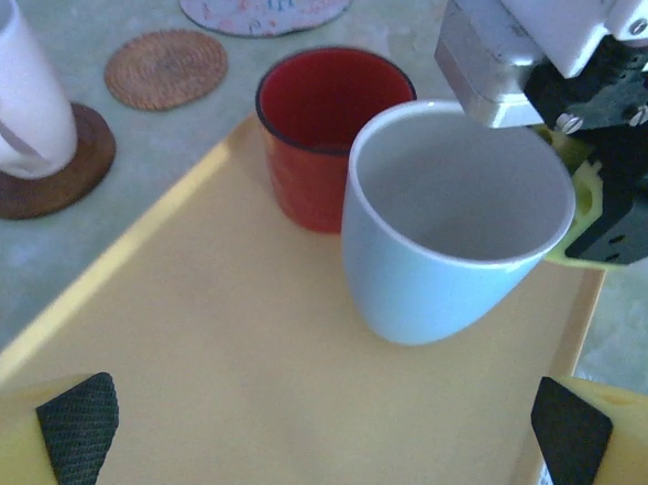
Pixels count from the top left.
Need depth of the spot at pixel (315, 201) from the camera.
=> 254 mm.
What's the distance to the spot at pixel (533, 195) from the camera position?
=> 181 mm.
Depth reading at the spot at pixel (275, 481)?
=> 216 mm.
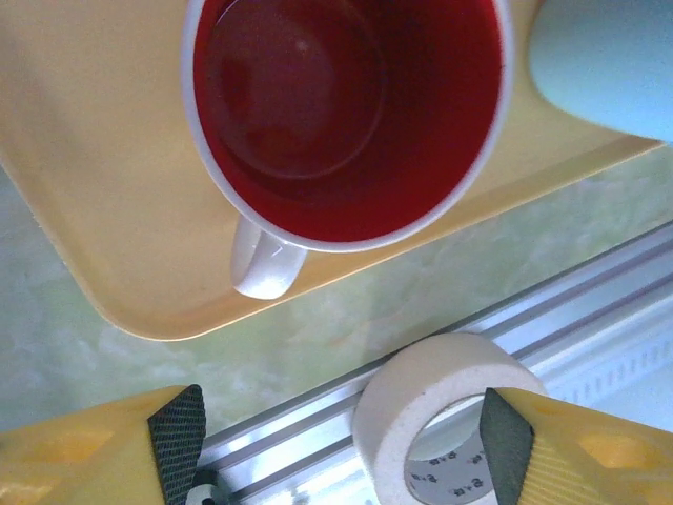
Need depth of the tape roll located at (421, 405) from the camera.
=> 215 mm.
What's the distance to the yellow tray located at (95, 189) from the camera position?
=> 160 mm.
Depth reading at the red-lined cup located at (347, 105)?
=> 173 mm.
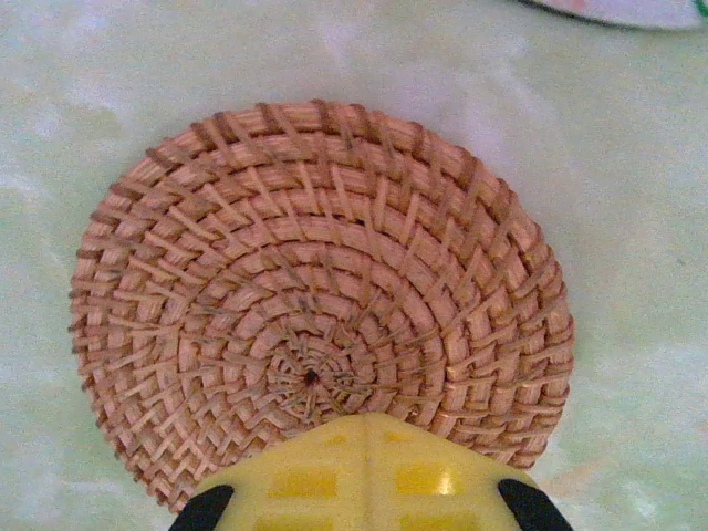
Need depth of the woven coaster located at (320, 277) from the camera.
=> 83 mm.
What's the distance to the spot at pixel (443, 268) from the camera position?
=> 80 mm.
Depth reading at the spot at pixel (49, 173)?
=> 87 mm.
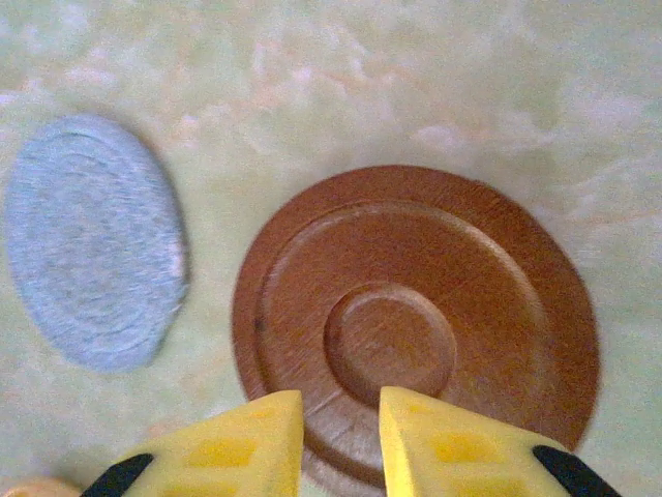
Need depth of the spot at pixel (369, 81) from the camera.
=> 120 mm.
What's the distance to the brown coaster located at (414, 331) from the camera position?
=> 119 mm.
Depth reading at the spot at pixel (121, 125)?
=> 158 mm.
